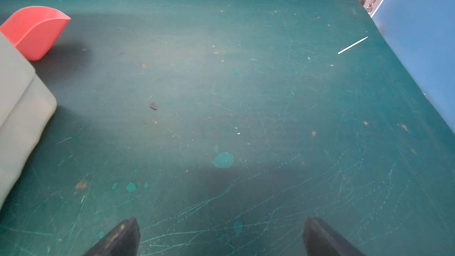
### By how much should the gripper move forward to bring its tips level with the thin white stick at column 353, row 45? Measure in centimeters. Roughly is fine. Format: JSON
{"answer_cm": 23}

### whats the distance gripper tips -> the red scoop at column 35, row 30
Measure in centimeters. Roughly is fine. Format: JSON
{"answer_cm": 31}

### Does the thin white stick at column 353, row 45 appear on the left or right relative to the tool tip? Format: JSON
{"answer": "right"}

